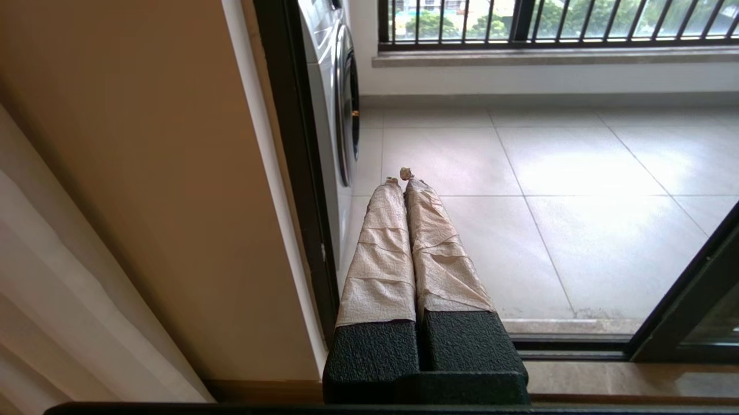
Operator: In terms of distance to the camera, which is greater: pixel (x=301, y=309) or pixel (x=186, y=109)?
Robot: Pixel (x=301, y=309).
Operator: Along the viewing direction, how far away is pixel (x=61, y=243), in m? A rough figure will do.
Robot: 0.53 m.
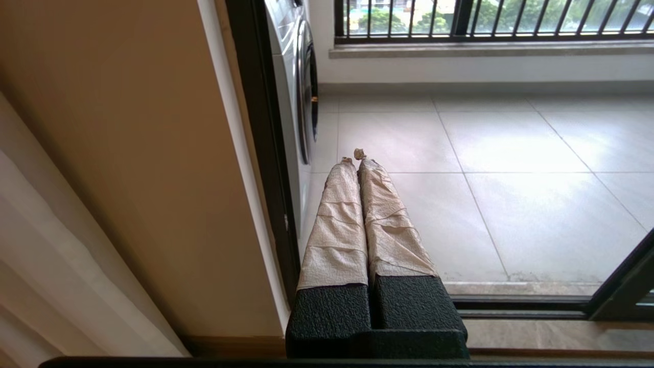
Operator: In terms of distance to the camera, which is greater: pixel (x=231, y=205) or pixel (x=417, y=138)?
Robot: Pixel (x=417, y=138).
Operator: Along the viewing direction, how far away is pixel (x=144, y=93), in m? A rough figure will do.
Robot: 0.46 m.
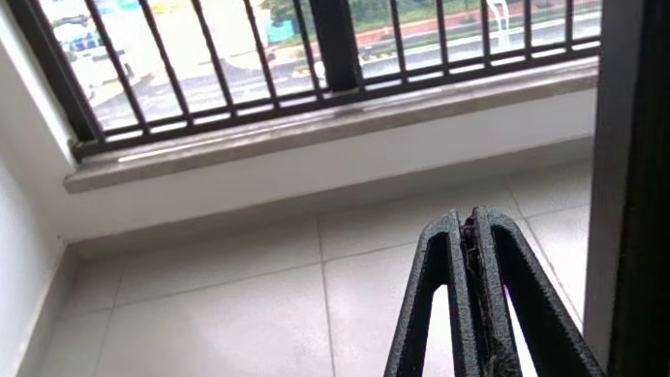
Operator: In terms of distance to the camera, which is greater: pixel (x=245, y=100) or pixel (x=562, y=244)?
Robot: Pixel (x=245, y=100).
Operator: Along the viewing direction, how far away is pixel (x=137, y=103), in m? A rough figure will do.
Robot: 2.13 m.
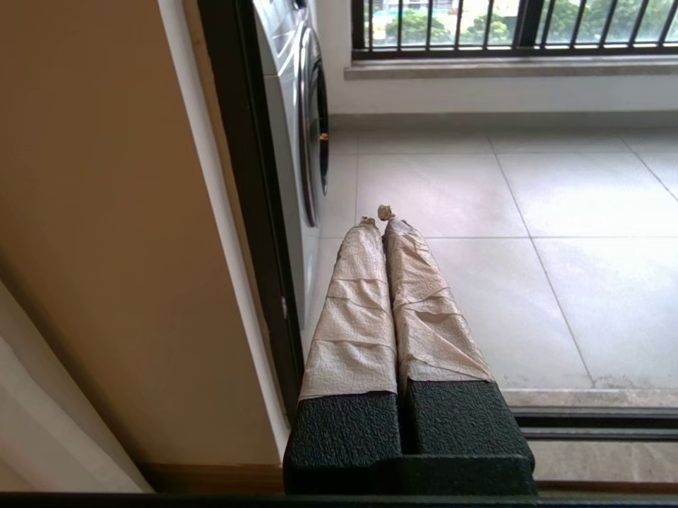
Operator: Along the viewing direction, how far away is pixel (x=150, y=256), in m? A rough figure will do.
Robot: 0.58 m.
